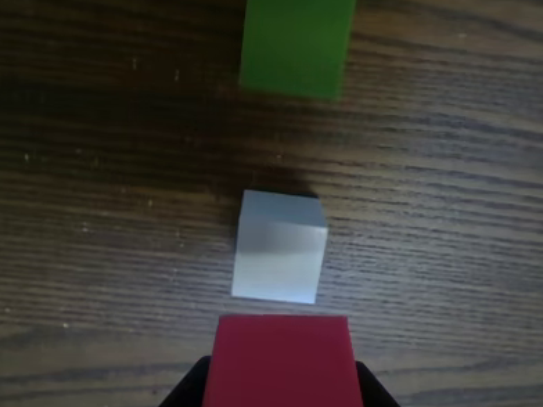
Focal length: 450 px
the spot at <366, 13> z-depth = 13 cm.
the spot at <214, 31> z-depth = 14 cm.
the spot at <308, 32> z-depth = 11 cm.
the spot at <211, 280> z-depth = 16 cm.
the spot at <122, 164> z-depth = 15 cm.
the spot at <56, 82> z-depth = 14 cm.
